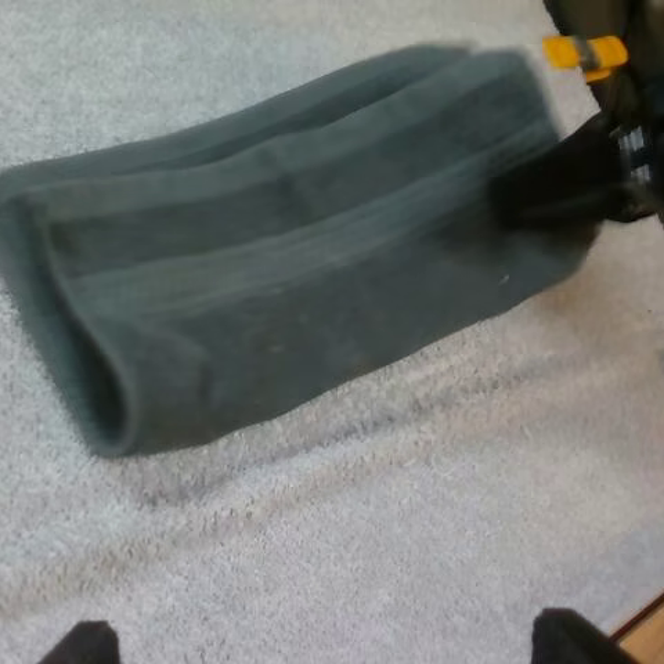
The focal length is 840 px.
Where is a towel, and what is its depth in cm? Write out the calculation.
Location: (278, 291)
Edges: (243, 109), (344, 381)
Span in pixels = √((344 − 243)² + (381 − 109)²) = 290 px
True span ≈ 12.9 cm
Depth = focal length × true span ÷ span in pixels = 840 × 12.9 ÷ 290 = 37.4 cm
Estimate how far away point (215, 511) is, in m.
0.305
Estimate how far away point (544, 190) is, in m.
0.372
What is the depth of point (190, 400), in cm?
31.6
